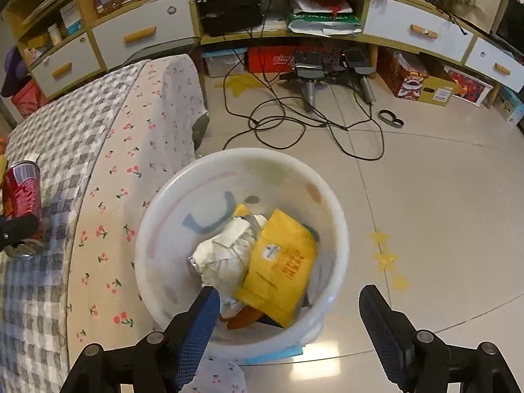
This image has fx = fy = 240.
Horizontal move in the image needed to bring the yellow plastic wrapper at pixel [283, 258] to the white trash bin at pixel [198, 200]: left.
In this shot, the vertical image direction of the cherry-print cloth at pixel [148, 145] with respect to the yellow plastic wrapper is up.
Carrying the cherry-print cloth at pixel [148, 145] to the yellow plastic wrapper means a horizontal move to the right in the frame.
